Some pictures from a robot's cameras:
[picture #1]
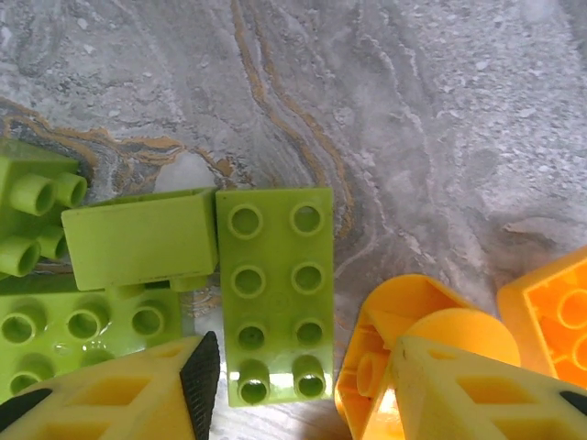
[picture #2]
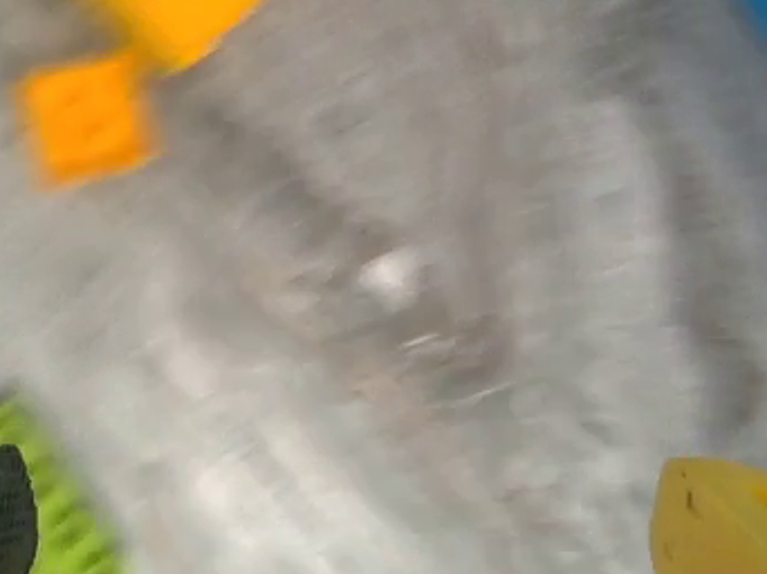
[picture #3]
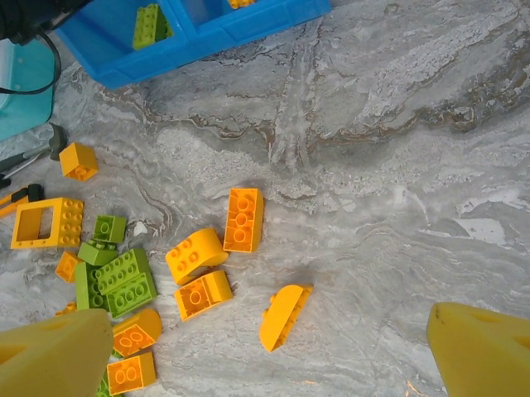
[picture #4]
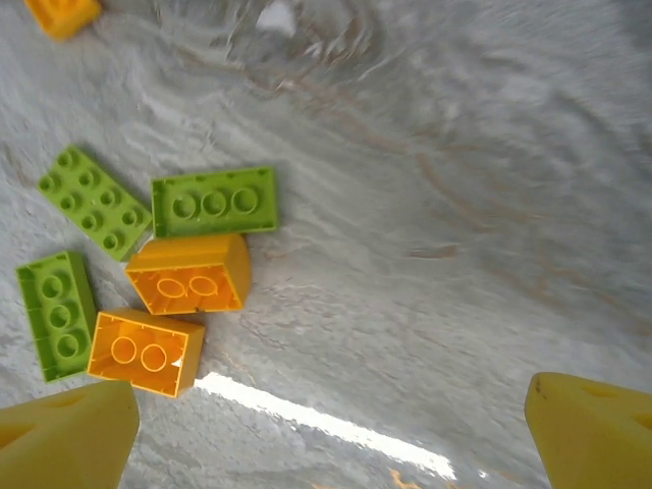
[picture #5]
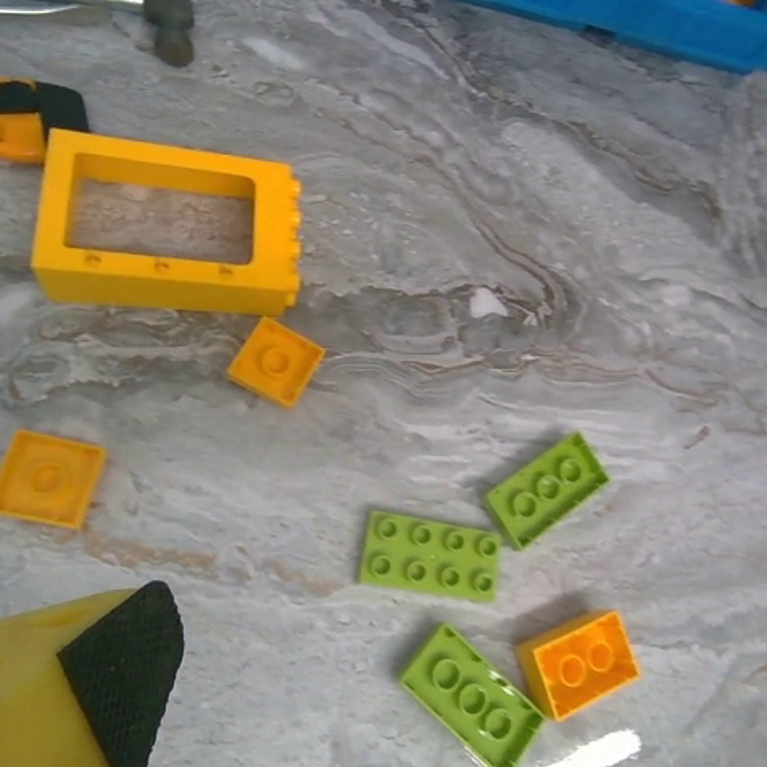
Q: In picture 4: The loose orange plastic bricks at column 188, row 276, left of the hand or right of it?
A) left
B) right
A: A
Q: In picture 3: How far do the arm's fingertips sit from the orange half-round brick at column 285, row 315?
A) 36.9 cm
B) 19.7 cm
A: B
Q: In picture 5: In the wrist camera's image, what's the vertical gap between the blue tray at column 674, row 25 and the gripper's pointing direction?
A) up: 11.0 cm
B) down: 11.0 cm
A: A
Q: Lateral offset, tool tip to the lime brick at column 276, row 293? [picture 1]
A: left: 0.7 cm
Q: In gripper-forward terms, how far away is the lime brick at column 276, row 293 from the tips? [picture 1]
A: 1.3 cm
